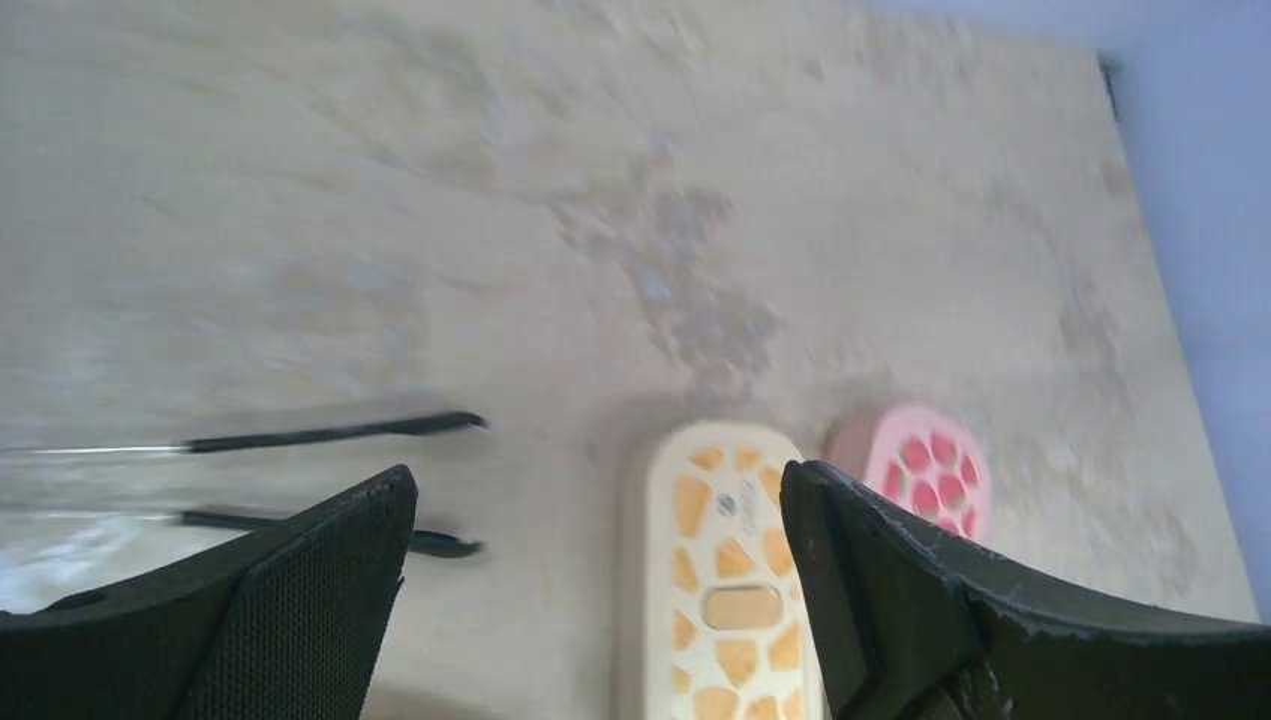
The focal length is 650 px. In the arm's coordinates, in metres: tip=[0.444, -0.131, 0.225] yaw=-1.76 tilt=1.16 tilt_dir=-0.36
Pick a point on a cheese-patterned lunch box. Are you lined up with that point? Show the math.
Cheese-patterned lunch box: at (717, 653)
Going straight down, the gripper lands at: (477, 515)
Offset right in the image ~ 0.114 m
Offset up in the image ~ -0.066 m
Image right, in the arm's axes = (cos(yaw), sin(yaw)) = (cos(-1.76), sin(-1.76)) = (-0.188, -0.982)
Image up, in the arm's axes = (-sin(yaw), cos(yaw)) = (0.982, -0.188)
Move = offset right * image right + offset up * image up = 0.114 * (-0.188, -0.982) + (-0.066) * (0.982, -0.188) = (-0.086, -0.100) m
Goal = tip + move = (0.444, -0.131) + (-0.086, -0.100) = (0.358, -0.231) m
Distance to move = sqrt((-0.086)**2 + (-0.100)**2) = 0.132 m
Lined up (within 0.02 m)? 0.132 >= 0.02, so no
